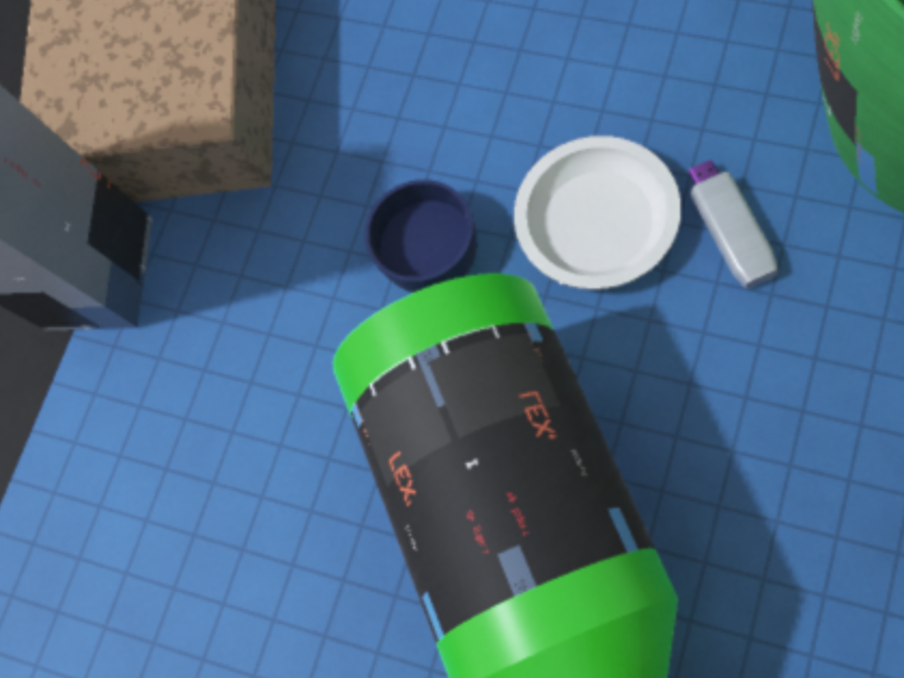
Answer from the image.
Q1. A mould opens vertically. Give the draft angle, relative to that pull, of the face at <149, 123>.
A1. Roughly 90°

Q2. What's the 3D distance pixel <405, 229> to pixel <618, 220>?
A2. Roughly 6.8 centimetres

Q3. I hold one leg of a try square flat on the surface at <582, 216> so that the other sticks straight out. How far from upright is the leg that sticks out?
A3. Roughly 0°

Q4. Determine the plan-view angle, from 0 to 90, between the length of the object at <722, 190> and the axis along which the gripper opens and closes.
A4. Roughly 69°

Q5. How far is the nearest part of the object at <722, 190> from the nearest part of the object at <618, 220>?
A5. Roughly 0.5 centimetres

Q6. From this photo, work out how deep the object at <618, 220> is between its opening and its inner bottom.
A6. Roughly 0.7 centimetres

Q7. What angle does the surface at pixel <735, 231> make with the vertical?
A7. Roughly 89°

